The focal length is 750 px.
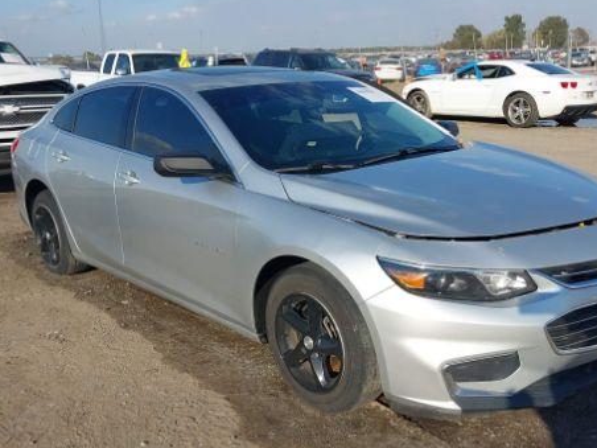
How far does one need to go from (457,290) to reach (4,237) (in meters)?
5.60

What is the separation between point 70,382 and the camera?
4.14m

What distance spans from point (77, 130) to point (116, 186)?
3.07 feet

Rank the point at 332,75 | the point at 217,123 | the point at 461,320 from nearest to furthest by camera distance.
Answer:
the point at 461,320, the point at 217,123, the point at 332,75

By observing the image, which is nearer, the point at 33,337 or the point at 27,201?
the point at 33,337

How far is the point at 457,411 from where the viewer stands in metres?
3.07

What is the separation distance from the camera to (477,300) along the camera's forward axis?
10.0 feet

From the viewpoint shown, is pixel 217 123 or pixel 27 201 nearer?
pixel 217 123

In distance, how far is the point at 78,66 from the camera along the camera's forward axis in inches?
1079

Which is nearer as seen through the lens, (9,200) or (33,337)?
(33,337)

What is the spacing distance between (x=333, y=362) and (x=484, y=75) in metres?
14.3

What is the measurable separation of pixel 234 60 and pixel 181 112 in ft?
75.6

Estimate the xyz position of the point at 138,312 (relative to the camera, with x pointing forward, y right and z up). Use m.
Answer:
(5.18, -1.11, -0.61)

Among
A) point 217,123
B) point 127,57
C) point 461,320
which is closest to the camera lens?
point 461,320

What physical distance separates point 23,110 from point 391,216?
22.3 ft

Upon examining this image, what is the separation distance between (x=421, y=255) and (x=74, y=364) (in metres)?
2.33

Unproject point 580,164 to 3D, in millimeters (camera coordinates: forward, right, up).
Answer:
(10278, 3908, 824)

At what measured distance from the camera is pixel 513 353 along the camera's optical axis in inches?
119

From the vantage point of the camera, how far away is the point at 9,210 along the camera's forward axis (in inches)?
339

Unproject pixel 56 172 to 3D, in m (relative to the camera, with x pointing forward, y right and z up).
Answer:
(5.53, -1.78, 0.38)

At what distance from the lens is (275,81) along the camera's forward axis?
478cm

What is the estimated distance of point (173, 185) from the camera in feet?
14.2

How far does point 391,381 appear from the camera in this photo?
126 inches
